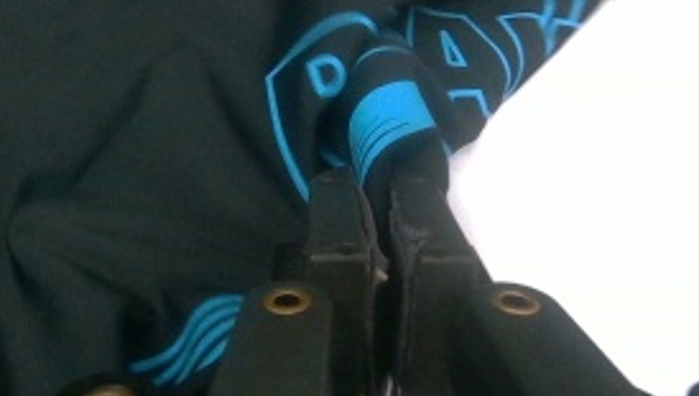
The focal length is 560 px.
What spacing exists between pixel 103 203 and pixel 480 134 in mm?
101

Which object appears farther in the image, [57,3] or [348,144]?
[57,3]

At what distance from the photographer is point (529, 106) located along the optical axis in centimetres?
16.3

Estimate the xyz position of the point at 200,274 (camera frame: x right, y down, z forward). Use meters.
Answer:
(-0.034, 0.017, 0.124)

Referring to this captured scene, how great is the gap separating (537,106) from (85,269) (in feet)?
0.421

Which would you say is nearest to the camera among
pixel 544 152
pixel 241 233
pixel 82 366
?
pixel 82 366

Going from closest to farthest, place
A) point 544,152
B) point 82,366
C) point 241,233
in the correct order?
point 82,366, point 241,233, point 544,152

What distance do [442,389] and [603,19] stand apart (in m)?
0.149

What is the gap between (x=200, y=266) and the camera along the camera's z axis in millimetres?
125

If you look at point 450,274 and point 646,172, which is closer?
point 450,274

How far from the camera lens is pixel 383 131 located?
12.4 centimetres

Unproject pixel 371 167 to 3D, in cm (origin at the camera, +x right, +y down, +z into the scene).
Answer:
(0.5, -0.7, 12.3)

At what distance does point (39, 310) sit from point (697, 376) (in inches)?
5.94

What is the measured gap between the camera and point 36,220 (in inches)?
5.06

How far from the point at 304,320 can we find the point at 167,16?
13.1cm

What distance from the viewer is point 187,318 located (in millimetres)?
115

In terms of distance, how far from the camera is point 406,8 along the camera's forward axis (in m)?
0.174

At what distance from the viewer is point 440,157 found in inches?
5.01

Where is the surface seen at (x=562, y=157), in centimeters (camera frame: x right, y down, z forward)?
(5.8, -1.1, 15.6)

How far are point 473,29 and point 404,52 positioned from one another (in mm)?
29

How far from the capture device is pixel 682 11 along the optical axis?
0.618 ft

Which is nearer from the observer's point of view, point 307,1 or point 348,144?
point 348,144

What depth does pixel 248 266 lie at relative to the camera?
0.124 m
